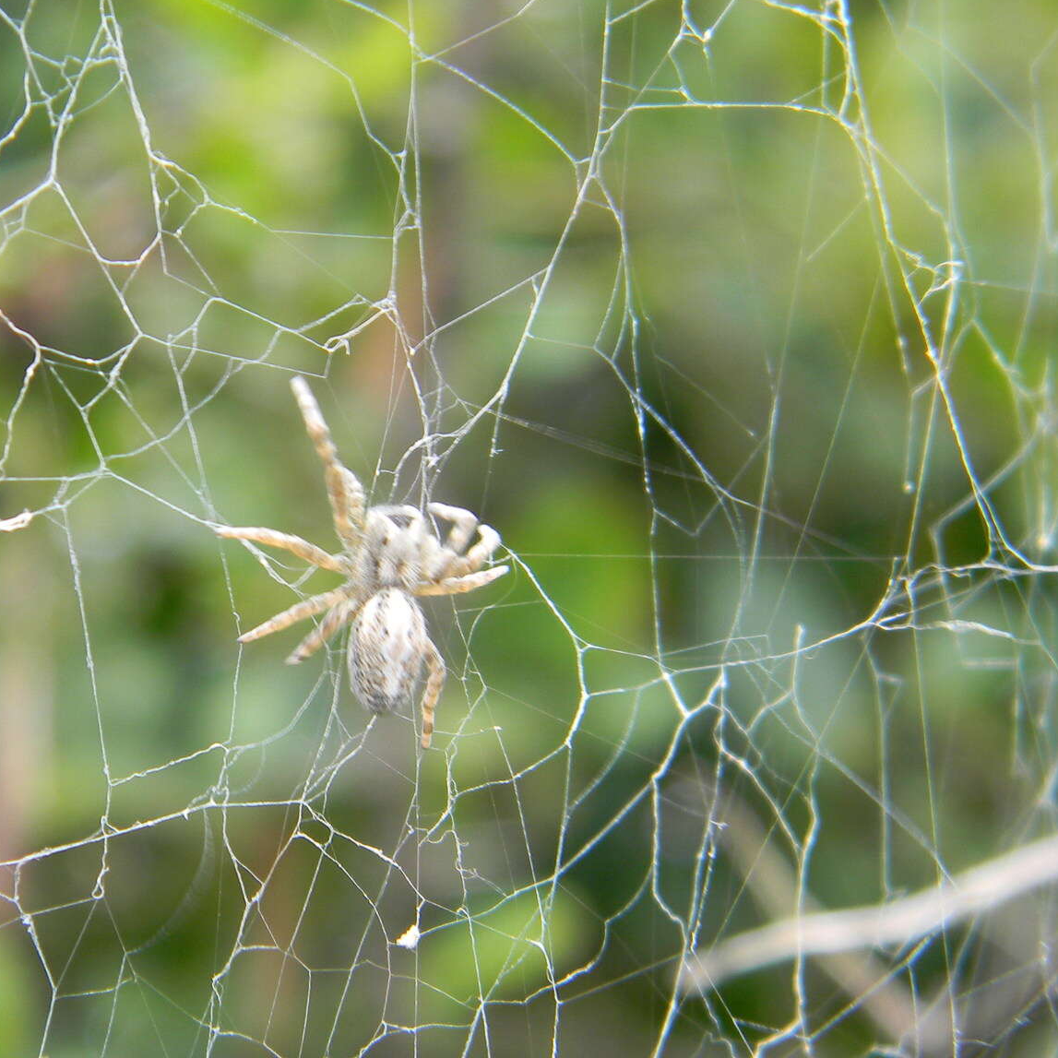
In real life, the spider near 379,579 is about 1.8cm long.
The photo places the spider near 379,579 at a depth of 7.6cm.
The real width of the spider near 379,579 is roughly 1.3cm.
